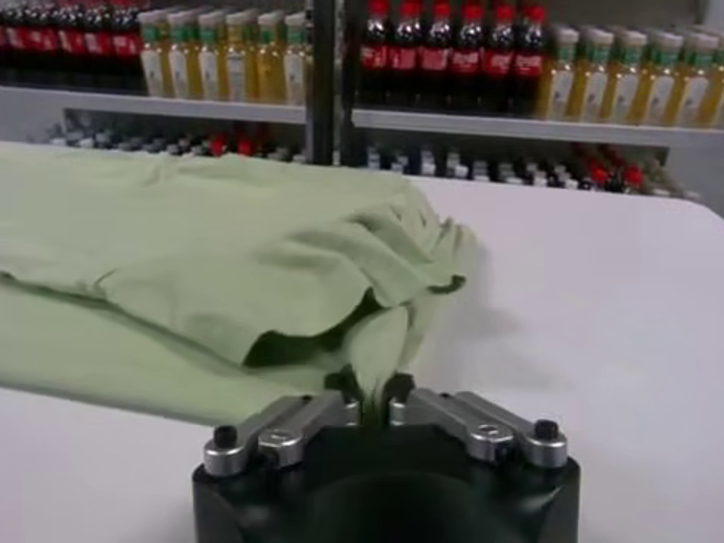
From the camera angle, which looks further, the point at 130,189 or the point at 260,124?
the point at 260,124

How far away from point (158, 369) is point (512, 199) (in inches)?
14.03

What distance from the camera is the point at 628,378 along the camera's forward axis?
255mm

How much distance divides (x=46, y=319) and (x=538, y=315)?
297 millimetres

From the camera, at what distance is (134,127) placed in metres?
1.517

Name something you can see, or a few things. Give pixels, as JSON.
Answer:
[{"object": "shirt", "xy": [176, 258]}]

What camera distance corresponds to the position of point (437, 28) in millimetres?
1125

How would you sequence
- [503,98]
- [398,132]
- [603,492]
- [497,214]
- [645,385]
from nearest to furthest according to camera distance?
[603,492] < [645,385] < [497,214] < [503,98] < [398,132]

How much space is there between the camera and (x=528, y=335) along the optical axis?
286mm

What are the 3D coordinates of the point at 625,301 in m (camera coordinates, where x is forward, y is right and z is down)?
(0.321, 0.173, 0.020)

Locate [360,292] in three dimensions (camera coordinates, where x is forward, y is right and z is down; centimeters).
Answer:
(26.1, -0.1, 1.1)

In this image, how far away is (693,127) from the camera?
3.710ft

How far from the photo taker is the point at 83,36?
1.210 metres

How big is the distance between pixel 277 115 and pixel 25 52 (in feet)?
2.239

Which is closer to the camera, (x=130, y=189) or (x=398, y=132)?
(x=130, y=189)

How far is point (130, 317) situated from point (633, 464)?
272mm

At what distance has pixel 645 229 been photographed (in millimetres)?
426

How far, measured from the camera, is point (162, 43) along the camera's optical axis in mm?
1204
